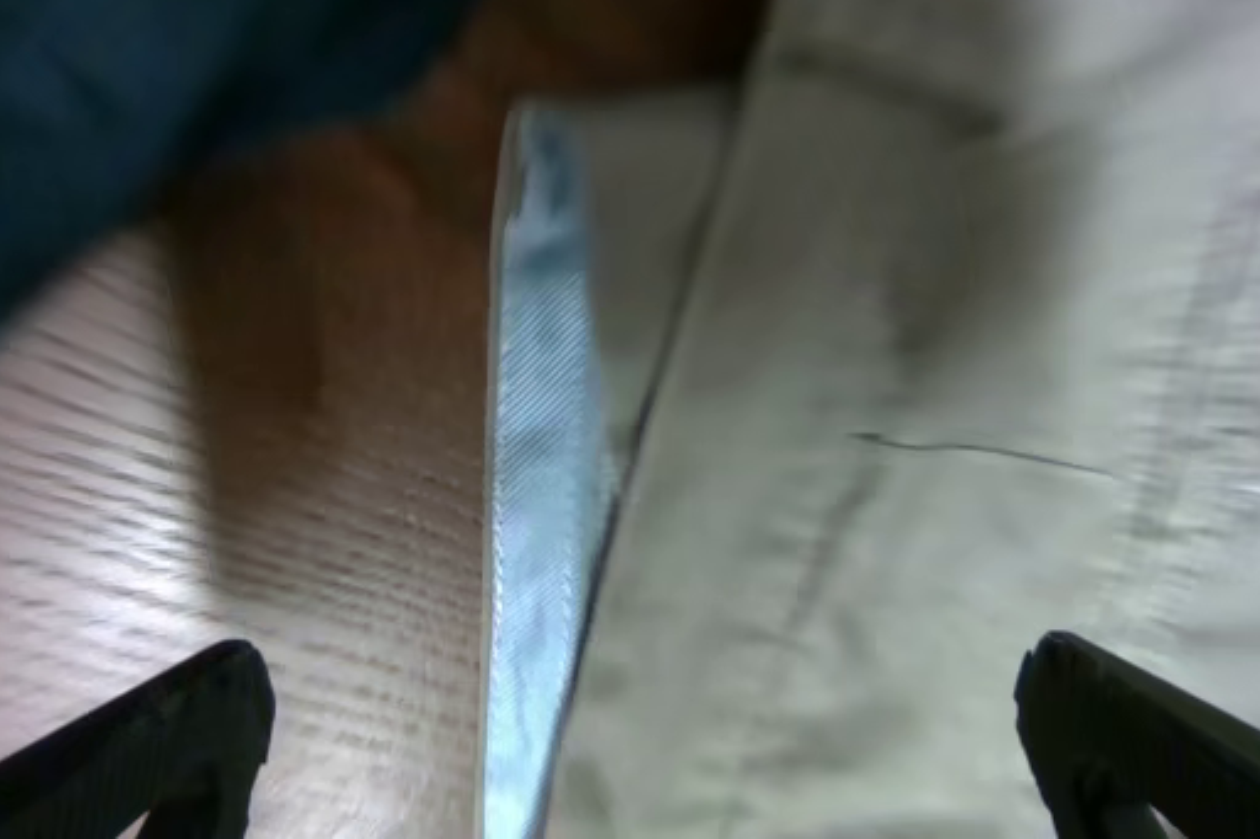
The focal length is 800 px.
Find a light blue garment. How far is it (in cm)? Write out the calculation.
Pixel: (554, 485)
Opposite edges: (494, 475), (615, 479)
Size in the image = √((615 − 494)² + (479 − 475)²) = 121 px
Physical size ≈ 2.1 cm
Depth = focal length × physical size ÷ size in the image = 800 × 2.1 ÷ 121 = 13.9 cm
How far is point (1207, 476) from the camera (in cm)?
18.8
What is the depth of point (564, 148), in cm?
12.8
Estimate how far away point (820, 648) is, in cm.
16.5
